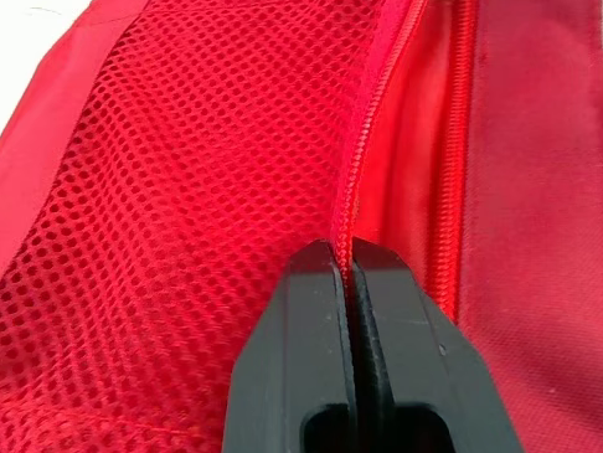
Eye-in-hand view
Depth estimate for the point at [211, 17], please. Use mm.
151 mm
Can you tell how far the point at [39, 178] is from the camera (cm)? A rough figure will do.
14 cm
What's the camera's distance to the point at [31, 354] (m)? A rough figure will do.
0.10 m
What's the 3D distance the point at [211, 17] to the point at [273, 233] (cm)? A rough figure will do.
8 cm
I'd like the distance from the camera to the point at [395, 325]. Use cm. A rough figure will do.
7 cm
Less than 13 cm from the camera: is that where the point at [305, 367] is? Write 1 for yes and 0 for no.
1
